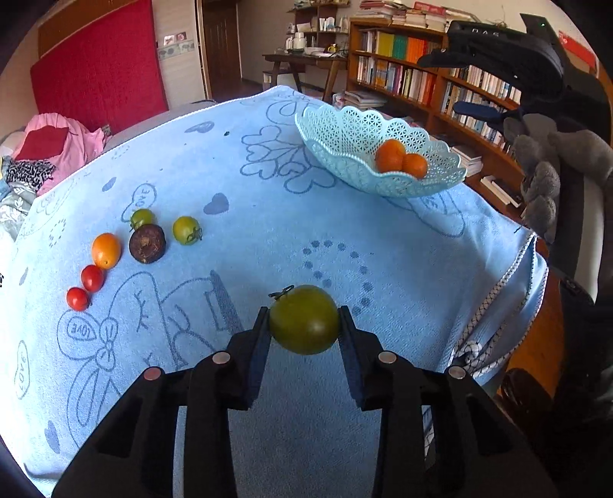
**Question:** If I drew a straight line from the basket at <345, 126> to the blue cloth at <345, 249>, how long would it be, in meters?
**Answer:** distance from the basket at <345, 126> to the blue cloth at <345, 249> is roughly 0.214 meters

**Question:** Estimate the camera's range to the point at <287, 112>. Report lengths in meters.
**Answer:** In this image, the depth of the point at <287, 112> is roughly 0.421 meters.

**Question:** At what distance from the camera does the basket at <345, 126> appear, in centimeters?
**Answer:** The range from the camera to the basket at <345, 126> is 31.5 centimeters.

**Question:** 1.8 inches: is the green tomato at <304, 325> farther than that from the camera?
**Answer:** yes

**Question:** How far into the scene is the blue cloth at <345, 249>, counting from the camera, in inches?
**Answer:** Relative to the camera, the blue cloth at <345, 249> sits at a depth of 8.3 inches.

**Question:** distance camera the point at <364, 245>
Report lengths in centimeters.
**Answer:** The point at <364, 245> sits 21.2 centimeters from the camera.

